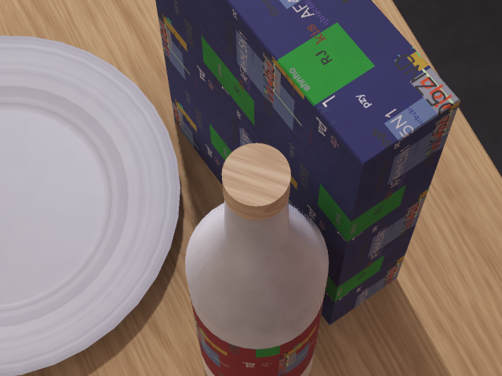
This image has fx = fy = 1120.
Query: Is the bottle at 256,272 less than 30 cm away from where the picture was taken?
A) Yes
B) No
Result: B
Query: How far from the camera would you say the spot at 205,178 is?
A) 81.2 cm
B) 16.8 cm
C) 36.9 cm
Result: A
Query: Any idea how far the bottle at 256,272 is from the box at 320,115?
A) 8.3 cm
B) 4.8 cm
Result: A
Query: I wonder if the spot at 351,161 is further away from the camera than the spot at 485,70.
A) Yes
B) No
Result: B
